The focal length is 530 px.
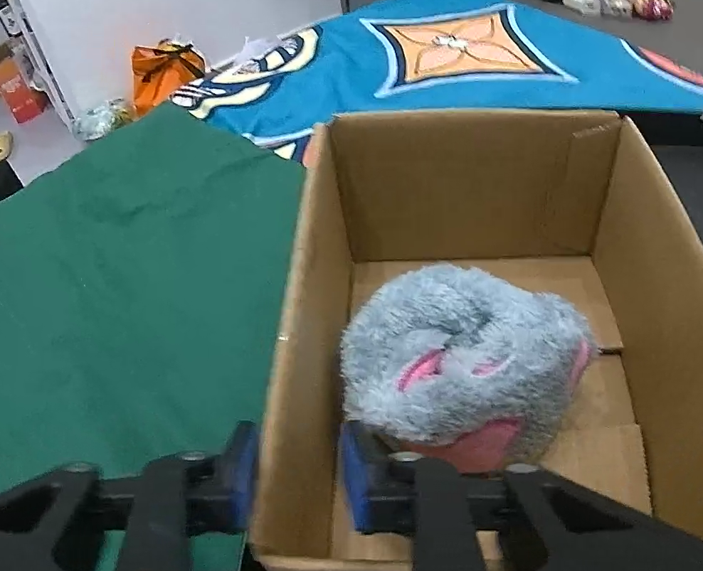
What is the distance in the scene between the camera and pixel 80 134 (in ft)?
3.84

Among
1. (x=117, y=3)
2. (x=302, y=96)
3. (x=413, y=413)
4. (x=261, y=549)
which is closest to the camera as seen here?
(x=261, y=549)

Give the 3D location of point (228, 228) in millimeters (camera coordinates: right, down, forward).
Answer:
(-86, -40, 363)

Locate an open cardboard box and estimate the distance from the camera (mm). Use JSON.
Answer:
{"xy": [657, 257], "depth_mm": 197}

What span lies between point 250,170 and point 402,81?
0.17m

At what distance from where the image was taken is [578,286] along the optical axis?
0.27 m

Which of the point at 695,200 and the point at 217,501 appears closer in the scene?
the point at 217,501

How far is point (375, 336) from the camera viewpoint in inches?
7.63

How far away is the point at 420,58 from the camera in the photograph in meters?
0.49

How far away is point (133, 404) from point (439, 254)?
19.0 centimetres

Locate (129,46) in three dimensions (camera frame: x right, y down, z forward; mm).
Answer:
(-595, -668, 1257)

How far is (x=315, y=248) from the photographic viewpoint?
0.648ft

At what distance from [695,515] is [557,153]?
17.3 centimetres

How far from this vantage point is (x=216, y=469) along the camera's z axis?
10.2 cm

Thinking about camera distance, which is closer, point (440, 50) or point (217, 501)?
point (217, 501)

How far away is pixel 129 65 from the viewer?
128.7cm

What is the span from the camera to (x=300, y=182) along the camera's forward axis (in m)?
0.38

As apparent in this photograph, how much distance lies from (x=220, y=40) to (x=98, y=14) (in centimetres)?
37.9
